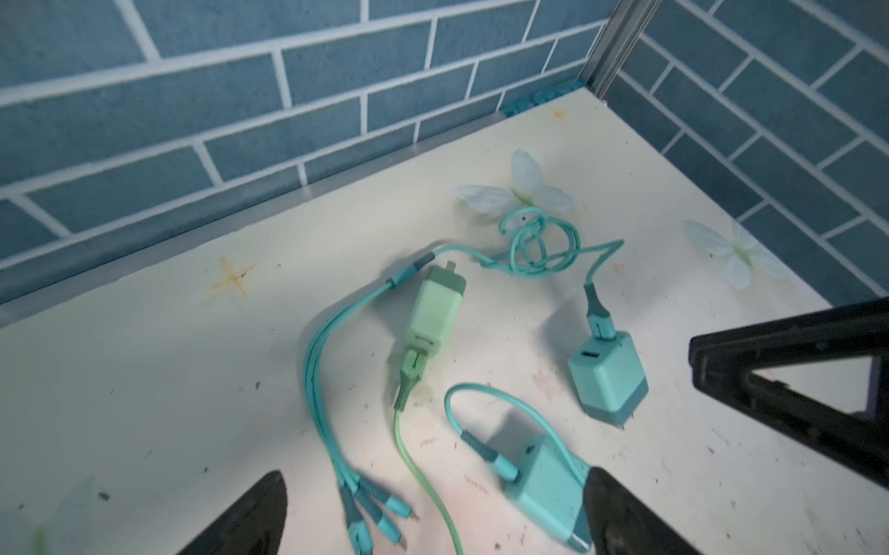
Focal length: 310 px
If the teal plug located at (606, 365) rolls and bumps the green plug located at (440, 299), does the green plug located at (440, 299) get pushed left or right as the camera sees it?
Answer:
Left
If the robot clears objects from left to right in the image, which does it pick first, the teal plug located at (606, 365) or the green plug located at (440, 299)?
Answer:
The green plug
